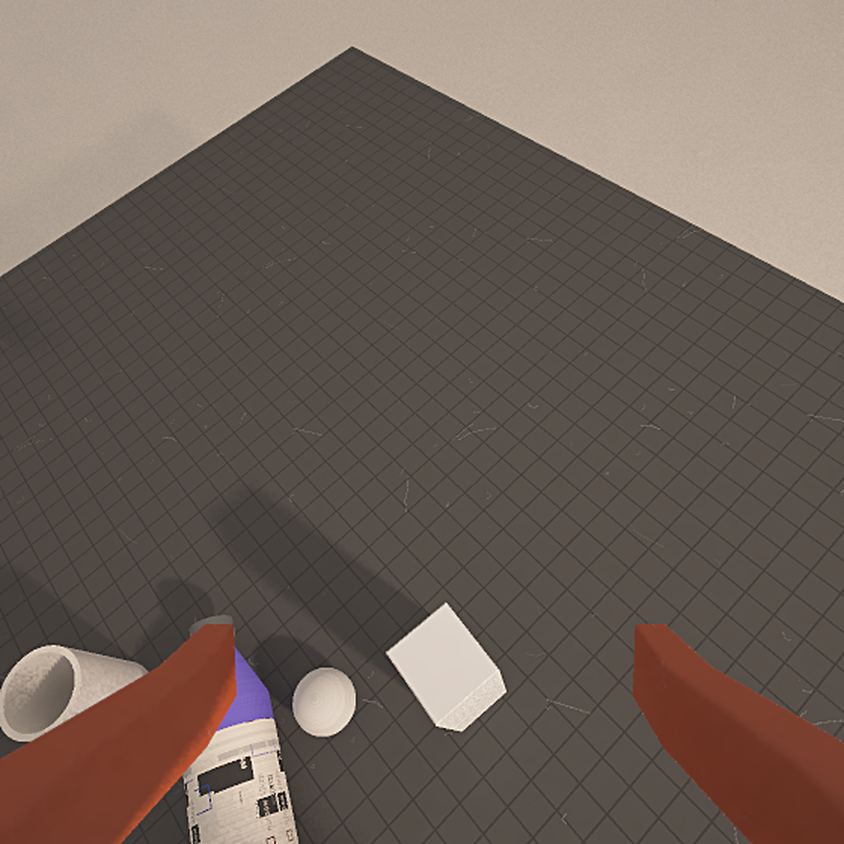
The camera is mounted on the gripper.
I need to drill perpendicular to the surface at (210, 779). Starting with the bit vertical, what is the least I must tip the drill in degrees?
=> 5°
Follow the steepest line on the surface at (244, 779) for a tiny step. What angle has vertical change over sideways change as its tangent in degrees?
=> 33°
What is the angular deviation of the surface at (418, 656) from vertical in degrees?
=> 90°
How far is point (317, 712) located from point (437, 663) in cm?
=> 13.3 centimeters
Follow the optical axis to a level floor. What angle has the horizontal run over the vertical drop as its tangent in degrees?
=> 30°
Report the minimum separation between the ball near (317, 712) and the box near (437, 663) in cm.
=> 4.6 centimeters
